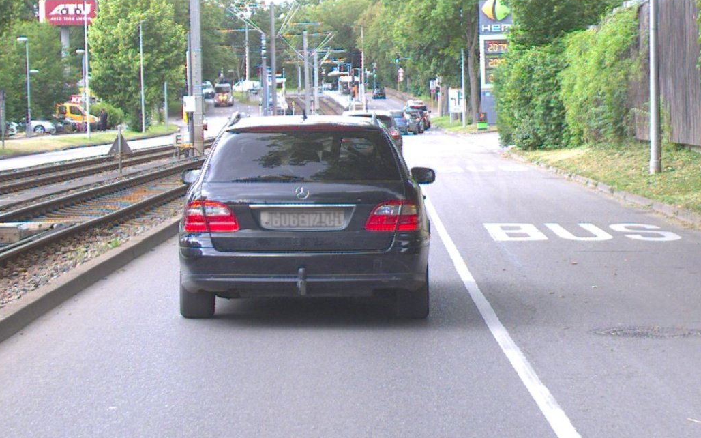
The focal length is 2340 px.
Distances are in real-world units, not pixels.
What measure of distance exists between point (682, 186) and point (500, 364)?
2424 centimetres

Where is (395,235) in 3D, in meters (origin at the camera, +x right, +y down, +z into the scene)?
(0.30, 0.11, 15.44)

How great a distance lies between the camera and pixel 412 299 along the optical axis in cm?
1578

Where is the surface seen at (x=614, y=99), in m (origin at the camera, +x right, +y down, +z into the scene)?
(6.48, -2.92, 57.26)

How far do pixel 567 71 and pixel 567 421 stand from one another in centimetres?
5811

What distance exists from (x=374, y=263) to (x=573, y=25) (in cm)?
5709

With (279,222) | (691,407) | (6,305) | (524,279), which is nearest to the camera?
(691,407)

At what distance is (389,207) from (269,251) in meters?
0.84

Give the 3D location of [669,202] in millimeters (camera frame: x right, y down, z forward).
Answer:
(4902, -259, 35949)

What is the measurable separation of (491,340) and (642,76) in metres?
38.2

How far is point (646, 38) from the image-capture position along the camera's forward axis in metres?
52.6

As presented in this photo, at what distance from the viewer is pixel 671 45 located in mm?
50189

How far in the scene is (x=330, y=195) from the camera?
1542 cm

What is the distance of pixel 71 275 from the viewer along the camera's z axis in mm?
20172

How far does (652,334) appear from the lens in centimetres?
1608

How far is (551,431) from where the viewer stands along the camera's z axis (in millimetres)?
11302

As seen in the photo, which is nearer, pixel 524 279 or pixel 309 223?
pixel 309 223

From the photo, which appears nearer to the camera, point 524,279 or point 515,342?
point 515,342

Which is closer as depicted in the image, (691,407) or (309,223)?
(691,407)

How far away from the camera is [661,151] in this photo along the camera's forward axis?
165ft

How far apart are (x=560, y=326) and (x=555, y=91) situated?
2121 inches

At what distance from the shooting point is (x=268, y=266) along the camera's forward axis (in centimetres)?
1536

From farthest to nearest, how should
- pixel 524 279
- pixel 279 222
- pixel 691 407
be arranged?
pixel 524 279 → pixel 279 222 → pixel 691 407
